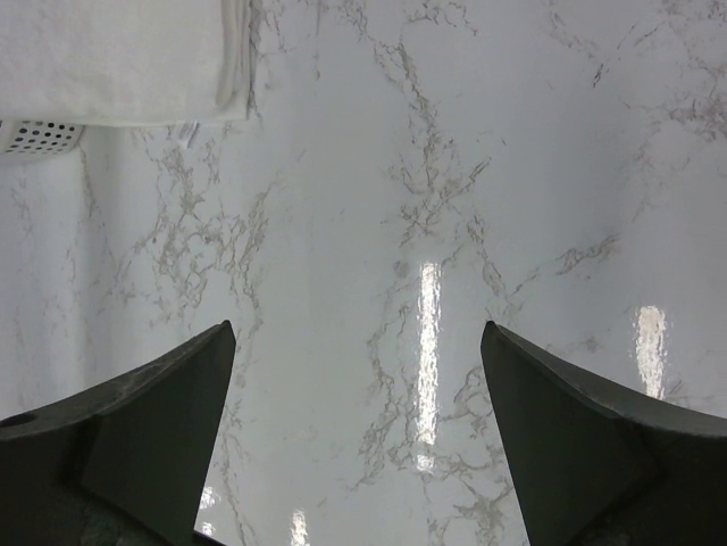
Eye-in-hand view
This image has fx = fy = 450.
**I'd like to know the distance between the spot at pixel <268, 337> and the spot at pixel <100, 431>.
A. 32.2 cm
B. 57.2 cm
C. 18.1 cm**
A

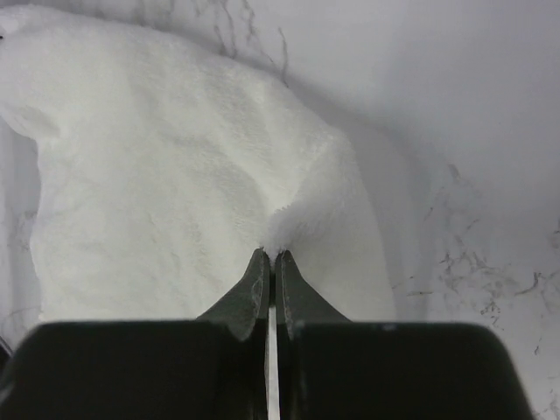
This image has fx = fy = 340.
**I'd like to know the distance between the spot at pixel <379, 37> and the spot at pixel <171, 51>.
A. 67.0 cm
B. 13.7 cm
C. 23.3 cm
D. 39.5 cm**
B

